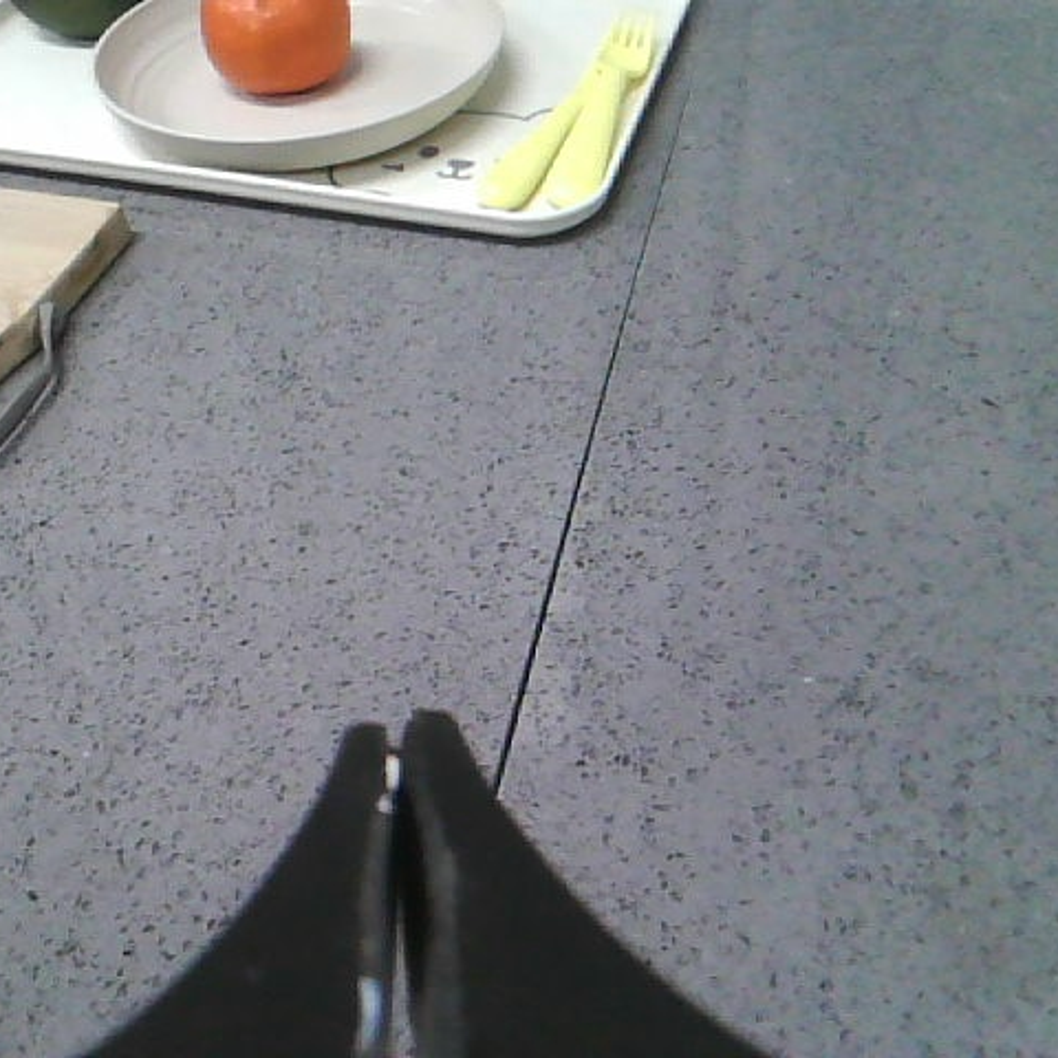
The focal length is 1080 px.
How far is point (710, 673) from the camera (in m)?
0.30
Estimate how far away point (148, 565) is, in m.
0.34
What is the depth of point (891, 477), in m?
0.35
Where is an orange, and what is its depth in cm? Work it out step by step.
Position in the image: (274, 45)
Edges: (206, 47), (349, 47)
Apparent size = 349 − 206 = 143 px
Real size ≈ 6.8 cm
Distance = focal length × real size ÷ apparent size = 1080 × 6.8 ÷ 143 = 51.4 cm
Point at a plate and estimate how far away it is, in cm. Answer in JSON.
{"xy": [422, 54], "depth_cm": 57.0}
